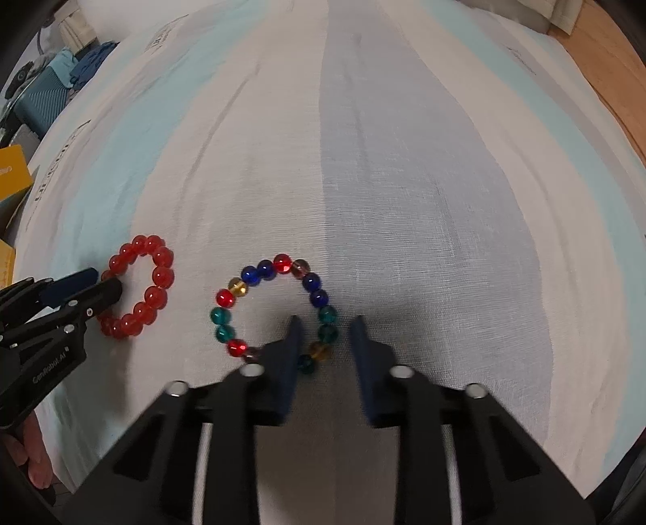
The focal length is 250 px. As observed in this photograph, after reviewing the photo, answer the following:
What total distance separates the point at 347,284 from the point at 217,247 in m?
0.079

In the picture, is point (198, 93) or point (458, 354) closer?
point (458, 354)

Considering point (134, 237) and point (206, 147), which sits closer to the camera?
point (134, 237)

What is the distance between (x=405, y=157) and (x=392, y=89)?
10.9 centimetres

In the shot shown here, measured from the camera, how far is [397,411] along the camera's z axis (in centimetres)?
6.3

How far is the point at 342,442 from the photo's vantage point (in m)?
0.100

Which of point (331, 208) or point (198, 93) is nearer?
point (331, 208)

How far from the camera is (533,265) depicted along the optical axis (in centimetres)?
13.0

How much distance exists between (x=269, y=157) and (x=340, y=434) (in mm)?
176

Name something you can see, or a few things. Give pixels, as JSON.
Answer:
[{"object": "multicoloured bracelet", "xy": [259, 273]}]

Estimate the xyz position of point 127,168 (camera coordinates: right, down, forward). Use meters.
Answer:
(-0.201, -0.094, 0.173)

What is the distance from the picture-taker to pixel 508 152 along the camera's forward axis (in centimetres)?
16.9

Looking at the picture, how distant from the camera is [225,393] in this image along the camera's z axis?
64 millimetres

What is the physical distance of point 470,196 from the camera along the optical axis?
14.8 centimetres

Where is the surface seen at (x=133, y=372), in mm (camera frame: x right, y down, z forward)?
(-124, 69, 109)

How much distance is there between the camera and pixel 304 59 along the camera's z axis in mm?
237

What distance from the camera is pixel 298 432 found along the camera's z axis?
4.00 inches

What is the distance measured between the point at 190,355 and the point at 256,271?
61mm
